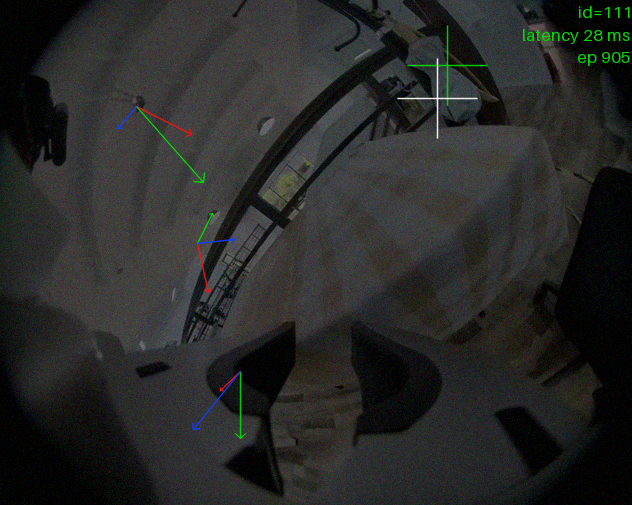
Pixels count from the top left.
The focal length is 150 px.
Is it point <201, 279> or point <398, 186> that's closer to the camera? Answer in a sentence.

Depth-wise, of point <201, 279> and point <398, 186>, the nearer is point <398, 186>.

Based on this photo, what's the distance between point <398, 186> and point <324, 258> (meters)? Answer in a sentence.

Measured in 3D, the distance from point <398, 186> to point <324, 258> is 0.156m.

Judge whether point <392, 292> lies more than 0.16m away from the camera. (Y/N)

N.

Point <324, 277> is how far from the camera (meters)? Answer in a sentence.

The range from the camera to point <324, 277> is 0.208m.

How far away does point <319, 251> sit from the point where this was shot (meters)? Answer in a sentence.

Seen from the camera, point <319, 251> lies at a depth of 0.270m.

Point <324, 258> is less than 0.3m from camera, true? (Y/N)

Y.

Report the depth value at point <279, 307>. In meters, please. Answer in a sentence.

The camera is separated from point <279, 307> by 0.259m.

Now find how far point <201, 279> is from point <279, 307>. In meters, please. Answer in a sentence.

The vector from point <279, 307> to point <201, 279> has a length of 1.018m.

